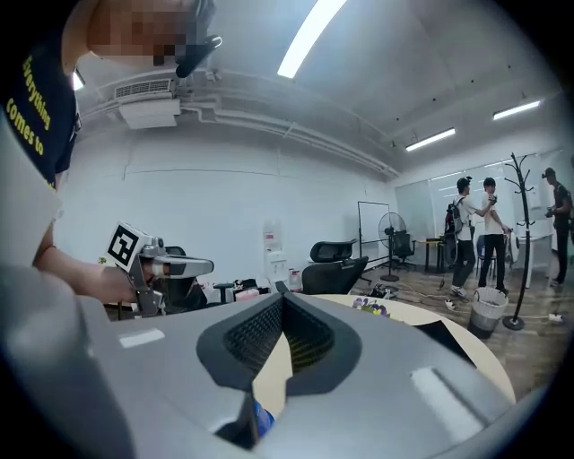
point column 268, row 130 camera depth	189.4 centimeters
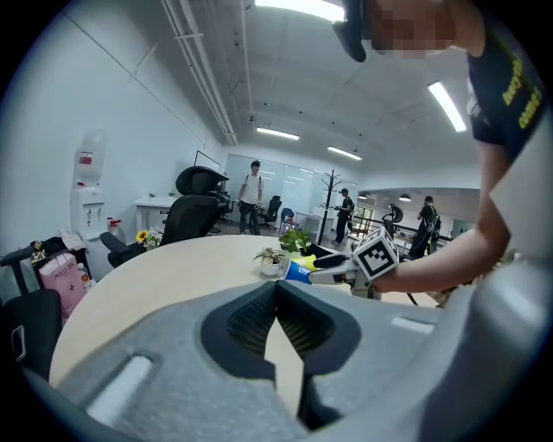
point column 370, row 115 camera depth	252.4 centimeters
